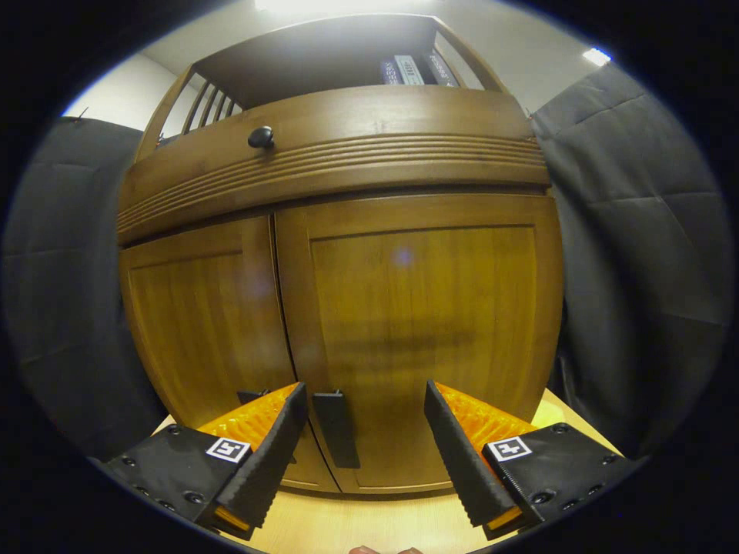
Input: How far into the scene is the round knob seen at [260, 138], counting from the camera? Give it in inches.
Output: 7.2 inches or so.
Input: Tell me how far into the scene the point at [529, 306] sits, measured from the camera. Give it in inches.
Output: Approximately 7.5 inches.
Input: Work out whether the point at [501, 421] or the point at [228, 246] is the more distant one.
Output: The point at [228, 246] lies farther out.
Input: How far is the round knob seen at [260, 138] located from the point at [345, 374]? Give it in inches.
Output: Around 10.3 inches.
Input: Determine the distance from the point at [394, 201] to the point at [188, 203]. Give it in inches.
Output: Roughly 8.6 inches in a straight line.
